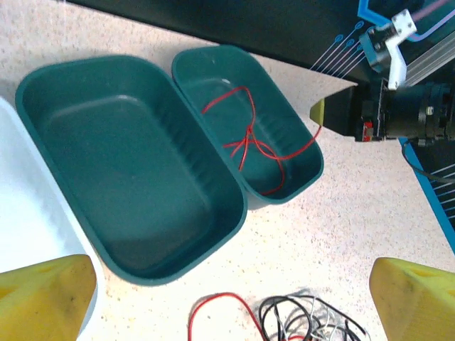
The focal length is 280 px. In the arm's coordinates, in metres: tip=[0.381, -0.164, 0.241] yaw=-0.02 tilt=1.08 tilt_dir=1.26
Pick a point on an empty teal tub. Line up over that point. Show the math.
Empty teal tub: pixel (43, 86)
Spot straight below the gripper: (118, 309)
Offset right in the picture ~ -0.123 m
Offset up in the picture ~ 0.193 m
Picture right, in the arm's axes = (cos(yaw), sin(yaw)) = (cos(-0.02), sin(-0.02)) = (1.000, -0.020)
Picture up, in the arm's axes = (-sin(yaw), cos(yaw)) = (0.020, 1.000)
Move = offset right * picture right + offset up * picture up = -0.123 * (1.000, -0.020) + 0.193 * (0.020, 1.000) = (-0.119, 0.195) m
Target = tip + move = (0.381, -0.164) + (-0.119, 0.195) = (0.262, 0.031) m
Distance to move = sqrt((-0.119)**2 + 0.195**2) = 0.228 m
Already lined up (within 0.02 m)? 0.228 >= 0.02, so no
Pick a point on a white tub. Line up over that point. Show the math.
White tub: pixel (21, 207)
Spot straight below the gripper: (118, 309)
Offset right in the picture ~ -0.109 m
Offset up in the picture ~ 0.084 m
Picture right, in the arm's axes = (cos(yaw), sin(yaw)) = (cos(-0.02), sin(-0.02)) = (1.000, -0.020)
Picture up, in the arm's axes = (-sin(yaw), cos(yaw)) = (0.020, 1.000)
Move = offset right * picture right + offset up * picture up = -0.109 * (1.000, -0.020) + 0.084 * (0.020, 1.000) = (-0.107, 0.086) m
Target = tip + move = (0.381, -0.164) + (-0.107, 0.086) = (0.274, -0.078) m
Distance to move = sqrt((-0.107)**2 + 0.086**2) = 0.137 m
Already lined up (within 0.02 m)? 0.137 >= 0.02, so no
